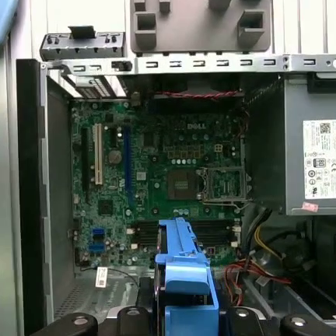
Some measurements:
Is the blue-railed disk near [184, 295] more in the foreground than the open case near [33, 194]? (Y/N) Y
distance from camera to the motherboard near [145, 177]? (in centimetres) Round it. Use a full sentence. In camera coordinates, the motherboard near [145, 177] has a depth of 44 cm.
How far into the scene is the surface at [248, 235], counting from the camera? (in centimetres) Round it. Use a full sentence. The distance between the lens and the surface at [248, 235] is 44 cm.
